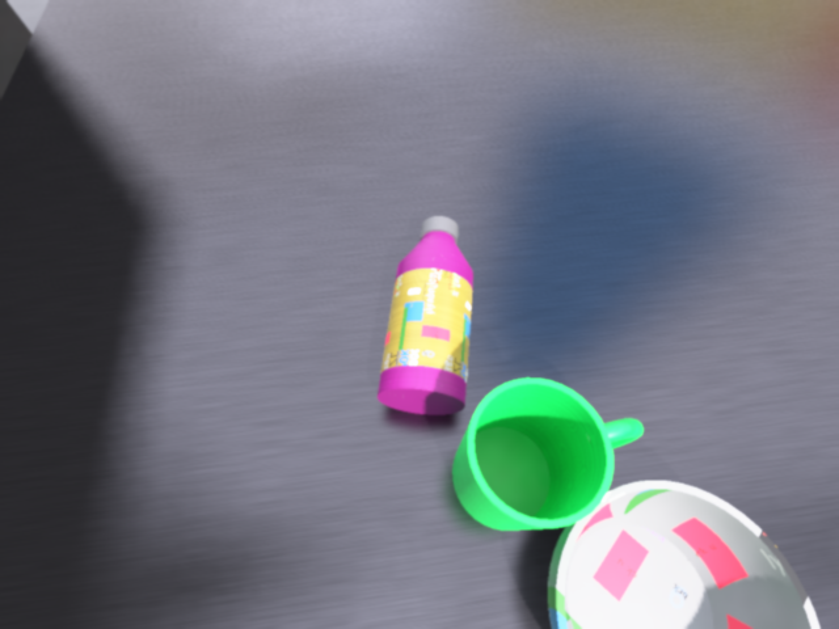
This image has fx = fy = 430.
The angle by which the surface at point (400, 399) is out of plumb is 0 deg.
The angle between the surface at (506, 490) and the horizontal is 0 deg.
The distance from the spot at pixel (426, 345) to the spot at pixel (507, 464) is 0.101 m.
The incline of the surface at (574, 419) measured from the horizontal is 90 deg.
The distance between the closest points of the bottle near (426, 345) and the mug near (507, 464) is 0.012 m.
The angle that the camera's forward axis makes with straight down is 27 deg.
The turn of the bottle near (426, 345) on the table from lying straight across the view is 84 deg.
